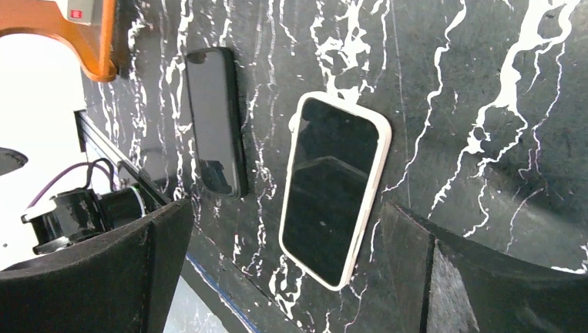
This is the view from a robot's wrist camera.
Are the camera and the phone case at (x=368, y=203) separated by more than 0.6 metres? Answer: No.
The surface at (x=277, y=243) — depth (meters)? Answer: 0.332 metres.
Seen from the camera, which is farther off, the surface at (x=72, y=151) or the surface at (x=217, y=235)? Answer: The surface at (x=72, y=151).
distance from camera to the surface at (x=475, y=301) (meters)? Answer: 0.070 metres.
